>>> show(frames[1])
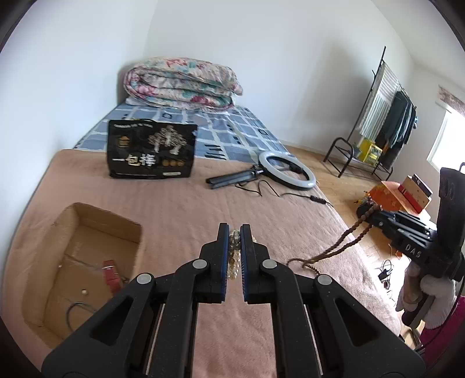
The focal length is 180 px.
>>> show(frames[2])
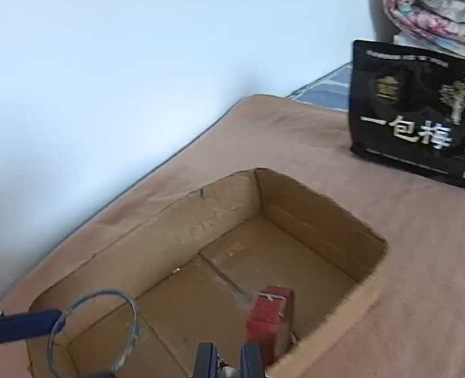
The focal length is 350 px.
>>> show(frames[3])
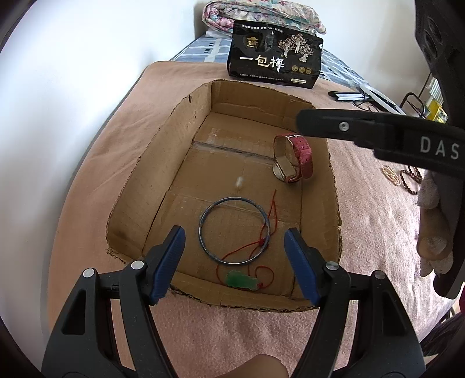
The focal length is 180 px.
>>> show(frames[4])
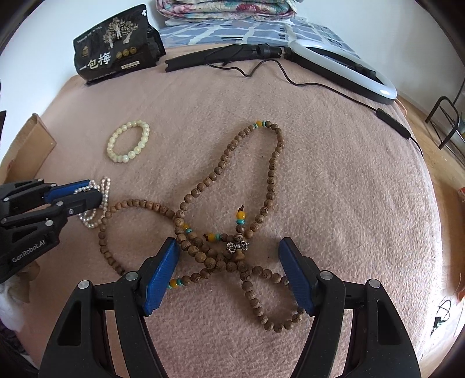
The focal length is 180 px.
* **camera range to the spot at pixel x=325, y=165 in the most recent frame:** 5.6 in.
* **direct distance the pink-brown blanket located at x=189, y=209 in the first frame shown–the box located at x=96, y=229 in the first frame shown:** 8.6 in.
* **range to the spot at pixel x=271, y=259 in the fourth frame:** 4.4 in.
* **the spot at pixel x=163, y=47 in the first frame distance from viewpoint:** 42.1 in.
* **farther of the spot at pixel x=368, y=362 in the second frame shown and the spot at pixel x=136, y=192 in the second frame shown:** The spot at pixel x=136, y=192 in the second frame shown.
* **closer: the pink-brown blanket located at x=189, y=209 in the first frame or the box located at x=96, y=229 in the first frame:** The box.
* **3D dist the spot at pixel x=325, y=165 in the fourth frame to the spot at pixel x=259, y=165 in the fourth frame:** 2.4 in.
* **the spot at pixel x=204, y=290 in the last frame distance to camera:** 4.1 in.
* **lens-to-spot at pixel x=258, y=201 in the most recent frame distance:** 5.1 in.
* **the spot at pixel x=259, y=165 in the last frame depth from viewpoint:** 5.7 in.
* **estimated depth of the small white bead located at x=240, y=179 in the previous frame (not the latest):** 8.4 in.
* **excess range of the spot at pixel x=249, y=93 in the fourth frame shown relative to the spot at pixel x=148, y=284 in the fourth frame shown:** 5.0 in.
